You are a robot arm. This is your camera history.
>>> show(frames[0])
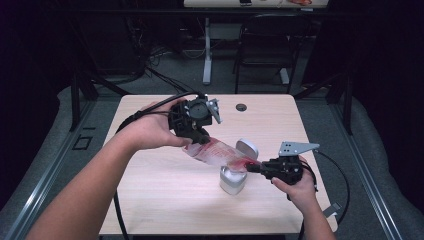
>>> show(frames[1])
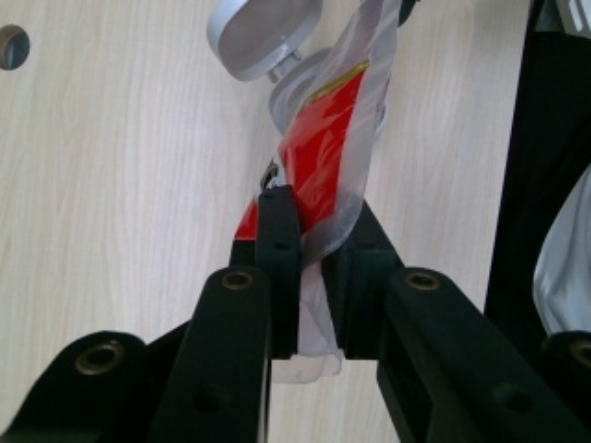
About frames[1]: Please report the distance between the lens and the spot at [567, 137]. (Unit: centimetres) 42.7
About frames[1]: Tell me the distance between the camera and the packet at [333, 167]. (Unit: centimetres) 10.0
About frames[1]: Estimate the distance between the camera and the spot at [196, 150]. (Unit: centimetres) 39.4
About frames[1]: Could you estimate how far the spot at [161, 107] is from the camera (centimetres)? 39.8
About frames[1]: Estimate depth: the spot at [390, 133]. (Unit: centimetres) 37.2
